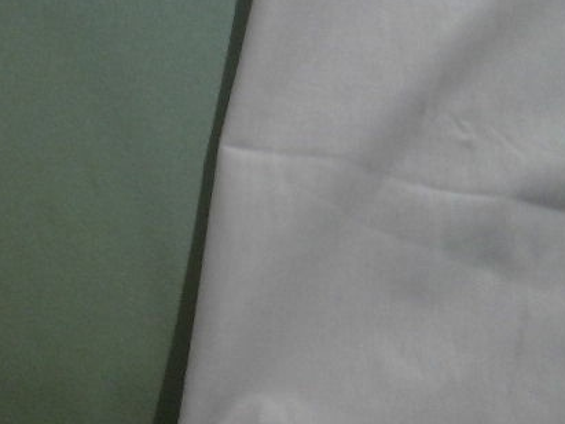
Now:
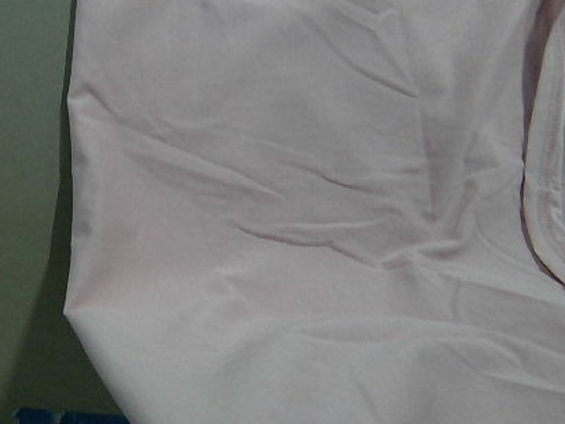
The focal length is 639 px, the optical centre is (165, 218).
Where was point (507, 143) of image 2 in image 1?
out of view
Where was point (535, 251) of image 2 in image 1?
out of view
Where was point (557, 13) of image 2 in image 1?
out of view
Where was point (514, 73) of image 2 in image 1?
out of view
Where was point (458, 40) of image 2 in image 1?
out of view
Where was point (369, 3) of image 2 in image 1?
out of view
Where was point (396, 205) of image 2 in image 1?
out of view
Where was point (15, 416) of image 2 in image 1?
out of view
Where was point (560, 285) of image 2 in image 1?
out of view
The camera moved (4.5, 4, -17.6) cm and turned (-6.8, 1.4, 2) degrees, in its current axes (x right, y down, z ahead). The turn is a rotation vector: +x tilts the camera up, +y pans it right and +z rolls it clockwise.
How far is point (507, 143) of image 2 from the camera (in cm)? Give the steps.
In image 1: out of view, so can't triangulate
Estimated depth ≈ 39.3 cm
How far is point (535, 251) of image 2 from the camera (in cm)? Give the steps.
In image 1: out of view, so can't triangulate
Estimated depth ≈ 39.6 cm
